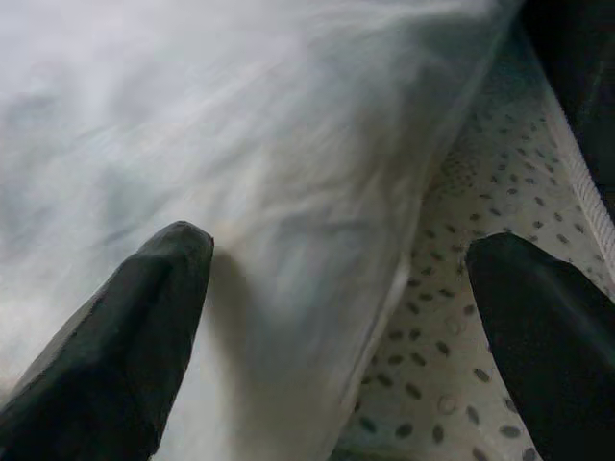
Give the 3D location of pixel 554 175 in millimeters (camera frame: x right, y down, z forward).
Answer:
(196, -42, 310)

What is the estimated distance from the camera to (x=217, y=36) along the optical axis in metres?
0.13

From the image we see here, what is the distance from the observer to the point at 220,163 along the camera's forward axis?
0.12 metres

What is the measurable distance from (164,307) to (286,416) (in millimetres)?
55

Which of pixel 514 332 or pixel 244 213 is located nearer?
pixel 514 332

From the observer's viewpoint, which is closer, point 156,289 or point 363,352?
point 156,289

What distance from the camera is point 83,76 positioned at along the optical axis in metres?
0.13

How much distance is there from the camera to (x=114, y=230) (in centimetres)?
11.3

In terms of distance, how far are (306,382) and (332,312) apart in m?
0.02

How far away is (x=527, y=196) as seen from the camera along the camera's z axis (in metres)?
0.29

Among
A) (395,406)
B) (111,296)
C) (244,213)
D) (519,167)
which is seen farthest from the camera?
(519,167)

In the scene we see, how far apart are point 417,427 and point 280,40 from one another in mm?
178

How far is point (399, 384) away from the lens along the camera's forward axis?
19.4 cm

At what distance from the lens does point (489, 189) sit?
0.28m

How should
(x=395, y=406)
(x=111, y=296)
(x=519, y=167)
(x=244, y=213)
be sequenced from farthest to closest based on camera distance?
(x=519, y=167) > (x=395, y=406) > (x=244, y=213) > (x=111, y=296)

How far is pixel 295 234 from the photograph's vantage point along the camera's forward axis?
4.46 inches

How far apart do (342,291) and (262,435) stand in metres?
0.04

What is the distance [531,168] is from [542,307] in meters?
0.28

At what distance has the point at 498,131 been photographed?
12.95 inches

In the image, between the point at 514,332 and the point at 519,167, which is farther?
the point at 519,167

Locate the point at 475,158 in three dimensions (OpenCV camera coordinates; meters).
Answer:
(0.129, -0.053, 0.302)

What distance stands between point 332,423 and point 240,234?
0.199 ft

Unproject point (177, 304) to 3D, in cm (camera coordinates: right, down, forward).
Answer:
(-2.5, 1.5, 7.4)
